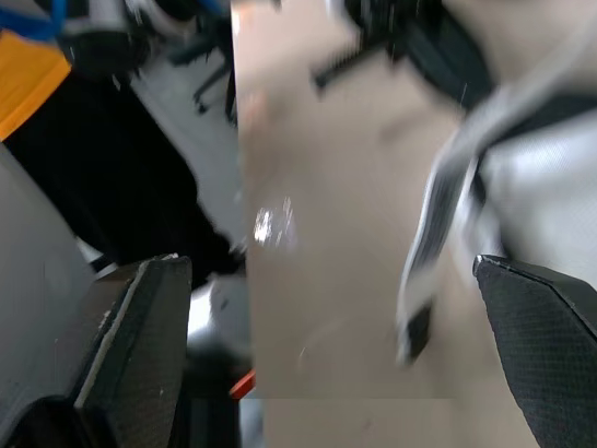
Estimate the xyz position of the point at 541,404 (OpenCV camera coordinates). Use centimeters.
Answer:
(4.5, 3.3, 7.7)

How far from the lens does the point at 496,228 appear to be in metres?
0.174

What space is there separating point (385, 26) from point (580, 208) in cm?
13.1

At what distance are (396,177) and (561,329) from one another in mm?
153

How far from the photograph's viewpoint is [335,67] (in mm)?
270

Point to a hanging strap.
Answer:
(433, 247)

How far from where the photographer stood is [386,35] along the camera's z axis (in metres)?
0.228

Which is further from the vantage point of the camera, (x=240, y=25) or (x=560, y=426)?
(x=240, y=25)

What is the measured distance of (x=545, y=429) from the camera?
0.077m

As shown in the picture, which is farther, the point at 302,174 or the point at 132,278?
the point at 302,174

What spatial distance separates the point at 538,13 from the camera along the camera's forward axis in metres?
0.254

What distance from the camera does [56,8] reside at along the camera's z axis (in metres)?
0.276

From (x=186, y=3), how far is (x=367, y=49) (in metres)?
0.140

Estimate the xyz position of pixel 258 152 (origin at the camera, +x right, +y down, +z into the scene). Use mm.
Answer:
(-28, -49, 293)

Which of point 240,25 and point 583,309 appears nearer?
point 583,309

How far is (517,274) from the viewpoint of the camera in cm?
8.5

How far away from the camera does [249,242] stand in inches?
9.58

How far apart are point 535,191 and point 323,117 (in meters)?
0.148
